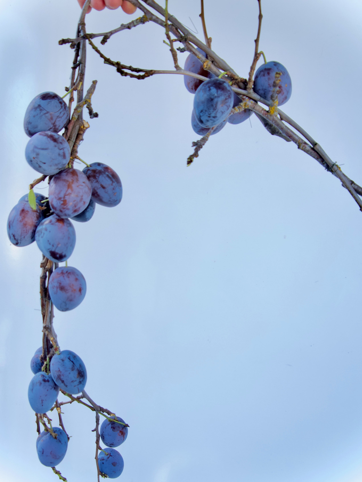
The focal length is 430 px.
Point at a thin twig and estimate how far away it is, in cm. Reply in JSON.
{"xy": [109, 33], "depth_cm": 33.7}
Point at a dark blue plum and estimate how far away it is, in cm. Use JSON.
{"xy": [213, 102], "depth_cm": 31.3}
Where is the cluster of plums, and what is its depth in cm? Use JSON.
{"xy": [59, 248], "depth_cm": 32.5}
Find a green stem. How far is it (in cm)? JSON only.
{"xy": [114, 420], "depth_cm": 39.2}
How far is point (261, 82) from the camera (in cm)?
35.1
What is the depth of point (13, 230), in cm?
33.8
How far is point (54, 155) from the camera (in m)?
0.312
